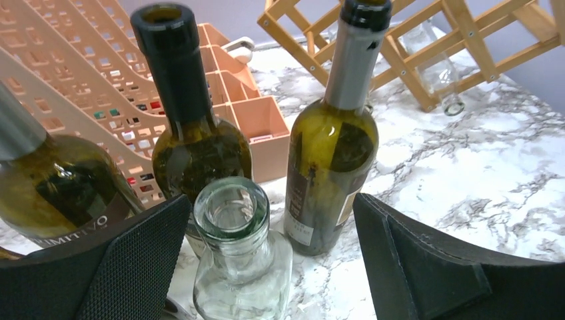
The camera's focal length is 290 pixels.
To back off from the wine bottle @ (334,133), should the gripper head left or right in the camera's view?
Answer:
Left.
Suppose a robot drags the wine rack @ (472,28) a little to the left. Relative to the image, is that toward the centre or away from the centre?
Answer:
Toward the centre.
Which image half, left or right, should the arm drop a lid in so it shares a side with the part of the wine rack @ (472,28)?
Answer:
Right.
